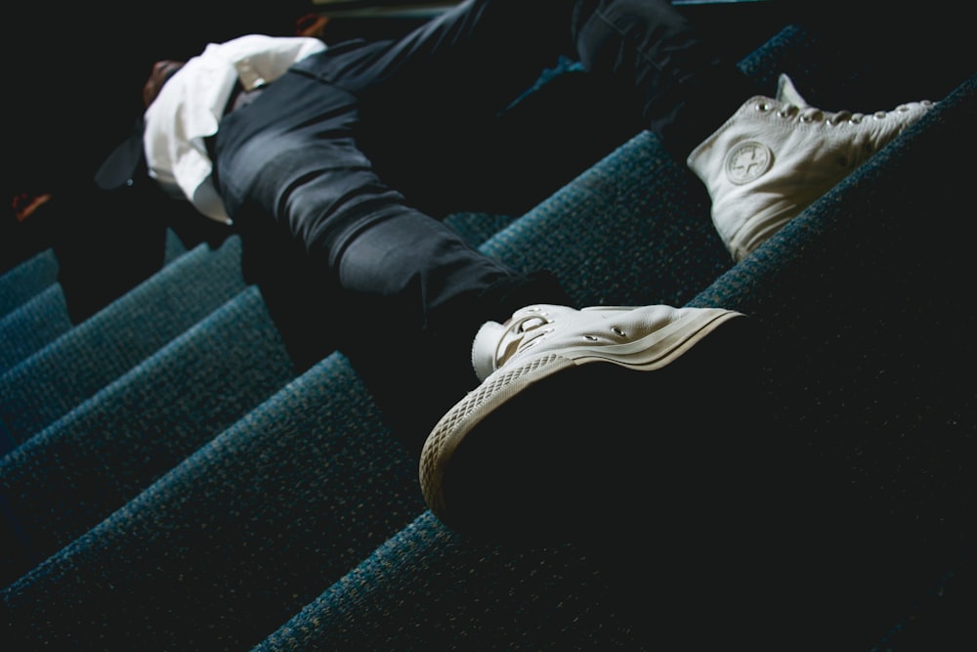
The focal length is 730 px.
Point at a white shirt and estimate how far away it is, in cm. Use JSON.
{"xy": [205, 110], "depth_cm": 138.4}
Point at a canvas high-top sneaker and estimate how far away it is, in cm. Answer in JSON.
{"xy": [573, 408], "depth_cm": 66.9}
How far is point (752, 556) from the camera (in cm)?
70.0
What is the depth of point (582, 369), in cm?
65.9
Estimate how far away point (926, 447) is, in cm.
71.1
